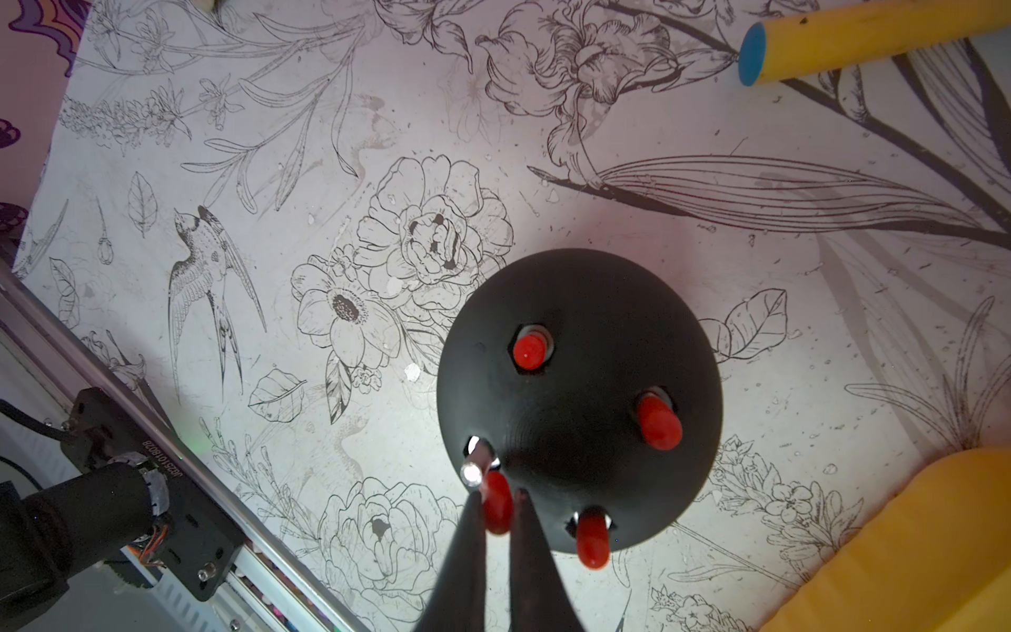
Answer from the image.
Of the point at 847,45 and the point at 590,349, the point at 847,45 is lower.
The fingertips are 14 cm off the table.
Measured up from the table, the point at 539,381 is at 12 cm.
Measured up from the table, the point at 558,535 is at 11 cm.
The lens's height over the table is 22 cm.
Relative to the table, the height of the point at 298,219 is 0 cm.
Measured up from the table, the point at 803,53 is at 2 cm.
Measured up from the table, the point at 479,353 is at 11 cm.
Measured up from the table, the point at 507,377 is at 11 cm.
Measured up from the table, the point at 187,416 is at 0 cm.
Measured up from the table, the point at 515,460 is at 12 cm.
